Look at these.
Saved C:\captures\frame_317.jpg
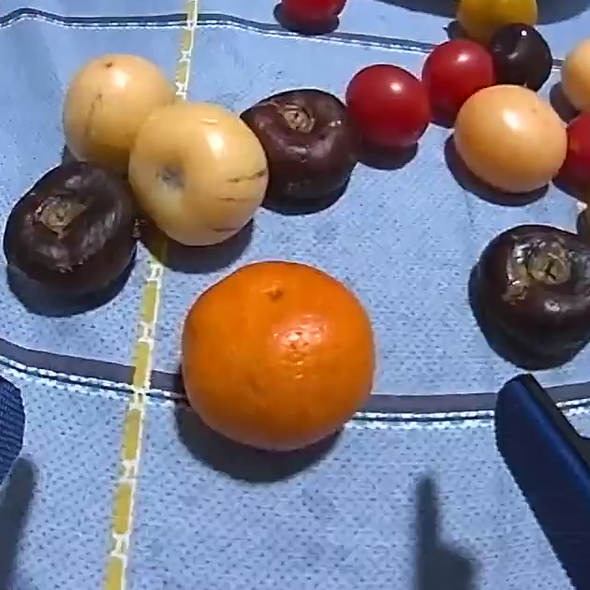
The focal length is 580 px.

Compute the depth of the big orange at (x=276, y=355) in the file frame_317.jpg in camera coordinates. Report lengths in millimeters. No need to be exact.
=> Around 119 mm
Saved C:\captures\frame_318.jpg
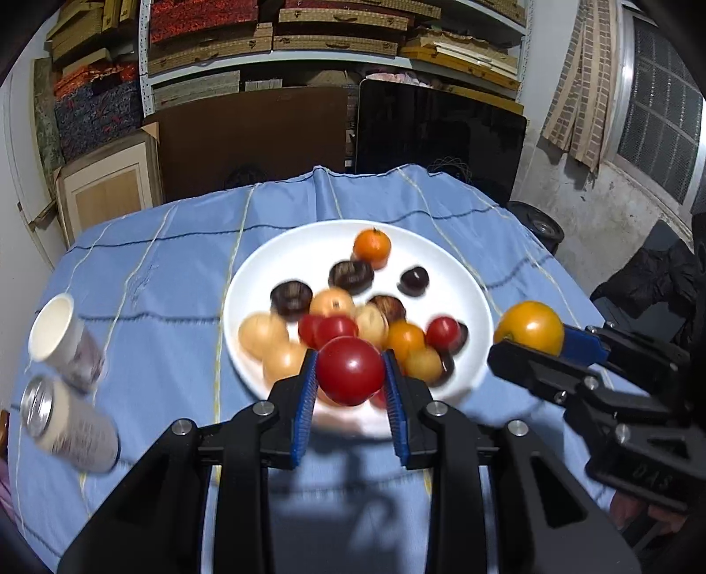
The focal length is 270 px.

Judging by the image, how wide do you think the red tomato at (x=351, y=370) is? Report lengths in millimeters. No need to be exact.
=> Around 28 mm
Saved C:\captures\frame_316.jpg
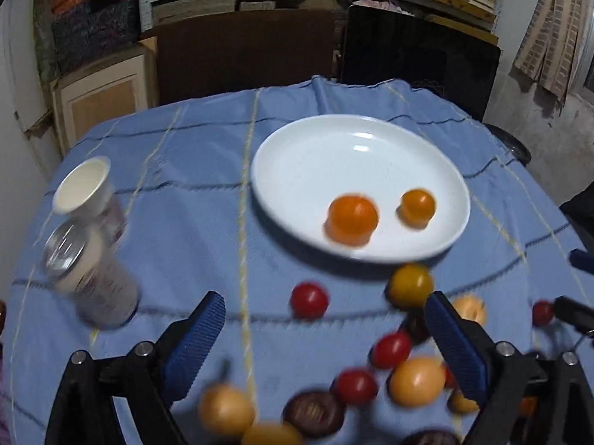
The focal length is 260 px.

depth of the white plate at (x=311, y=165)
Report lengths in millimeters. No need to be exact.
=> Around 326 mm
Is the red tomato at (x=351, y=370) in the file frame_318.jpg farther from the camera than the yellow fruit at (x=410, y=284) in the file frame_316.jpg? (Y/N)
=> N
